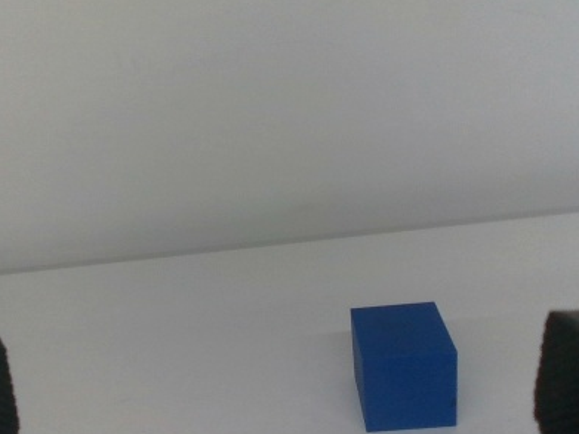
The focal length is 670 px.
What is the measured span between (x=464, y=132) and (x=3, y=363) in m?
0.56

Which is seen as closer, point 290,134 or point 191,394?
point 191,394

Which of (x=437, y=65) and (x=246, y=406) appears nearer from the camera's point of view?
(x=246, y=406)

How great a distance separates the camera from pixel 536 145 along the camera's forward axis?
62.9 centimetres

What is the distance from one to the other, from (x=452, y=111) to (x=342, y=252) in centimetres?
16.3

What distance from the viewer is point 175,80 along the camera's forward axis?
1.899 feet

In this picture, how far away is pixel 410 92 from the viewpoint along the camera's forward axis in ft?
1.97

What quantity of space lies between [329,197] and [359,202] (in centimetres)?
2.9

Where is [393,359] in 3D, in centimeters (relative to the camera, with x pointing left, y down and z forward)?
(-5.4, 7.4, 35.5)

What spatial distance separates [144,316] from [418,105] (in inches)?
11.89

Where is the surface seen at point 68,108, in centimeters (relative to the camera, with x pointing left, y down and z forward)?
(19.4, -9.5, 58.1)

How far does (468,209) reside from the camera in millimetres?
651

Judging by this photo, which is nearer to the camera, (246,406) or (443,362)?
(443,362)

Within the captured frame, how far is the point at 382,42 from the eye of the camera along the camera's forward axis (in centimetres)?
57.8

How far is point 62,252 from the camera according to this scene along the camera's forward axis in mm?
637

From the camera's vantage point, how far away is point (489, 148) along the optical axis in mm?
628

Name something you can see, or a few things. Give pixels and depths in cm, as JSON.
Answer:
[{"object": "blue cube", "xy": [405, 368], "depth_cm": 35.7}]

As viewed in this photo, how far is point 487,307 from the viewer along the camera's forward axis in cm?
48.2
